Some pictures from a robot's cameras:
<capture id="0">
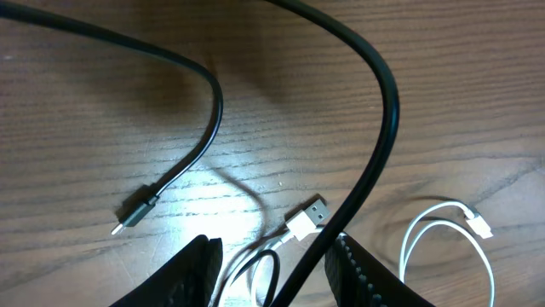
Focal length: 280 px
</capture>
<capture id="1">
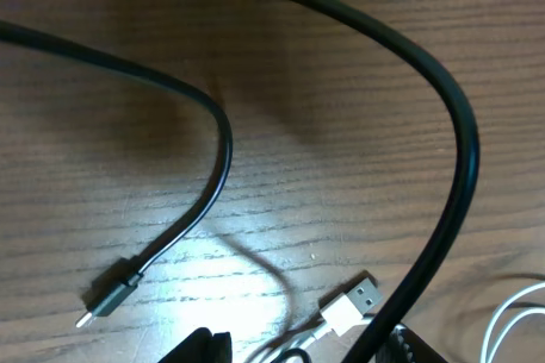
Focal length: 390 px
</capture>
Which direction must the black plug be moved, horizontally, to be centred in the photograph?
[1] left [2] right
[2] right
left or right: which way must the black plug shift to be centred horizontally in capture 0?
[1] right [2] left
[1] right
